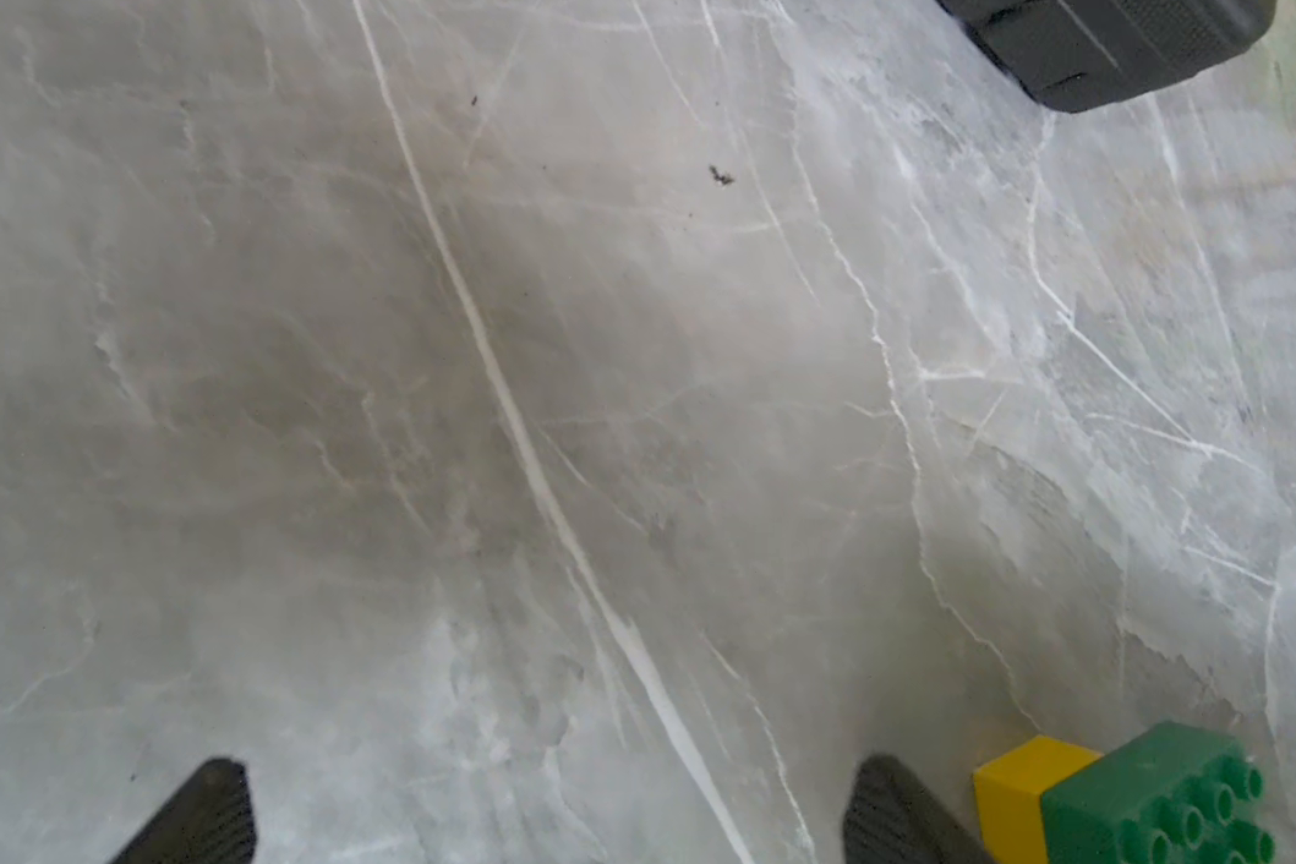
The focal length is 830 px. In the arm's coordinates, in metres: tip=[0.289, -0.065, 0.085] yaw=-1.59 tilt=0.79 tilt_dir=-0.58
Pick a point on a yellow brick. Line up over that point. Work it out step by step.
Yellow brick: at (1013, 782)
Going straight down, the gripper lands at: (368, 686)
Error right in the picture: about 0.176 m
Error up in the picture: about -0.038 m
Picture right, in the arm's axes = (cos(yaw), sin(yaw)) = (cos(-1.59), sin(-1.59)) = (-0.019, -1.000)
Picture up, in the arm's axes = (-sin(yaw), cos(yaw)) = (1.000, -0.019)
Move = error right * picture right + error up * picture up = 0.176 * (-0.019, -1.000) + (-0.038) * (1.000, -0.019) = (-0.041, -0.175) m
Goal = tip + move = (0.289, -0.065) + (-0.041, -0.175) = (0.248, -0.240) m
Length of the move = sqrt((-0.041)^2 + (-0.175)^2) = 0.180 m
Already lined up (within 0.02 m)? 0.180 >= 0.02, so no
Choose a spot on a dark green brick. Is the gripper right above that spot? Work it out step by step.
Dark green brick: at (1153, 837)
Going straight down, the gripper lands at: (368, 686)
Error right in the picture: about 0.187 m
Error up in the picture: about -0.044 m
Picture right, in the arm's axes = (cos(yaw), sin(yaw)) = (cos(-1.59), sin(-1.59)) = (-0.019, -1.000)
Picture up, in the arm's axes = (-sin(yaw), cos(yaw)) = (1.000, -0.019)
Move = error right * picture right + error up * picture up = 0.187 * (-0.019, -1.000) + (-0.044) * (1.000, -0.019) = (-0.048, -0.186) m
Goal = tip + move = (0.289, -0.065) + (-0.048, -0.186) = (0.241, -0.251) m
Length of the move = sqrt((-0.048)^2 + (-0.186)^2) = 0.192 m
Lined up (within 0.02 m)? 0.192 >= 0.02, so no
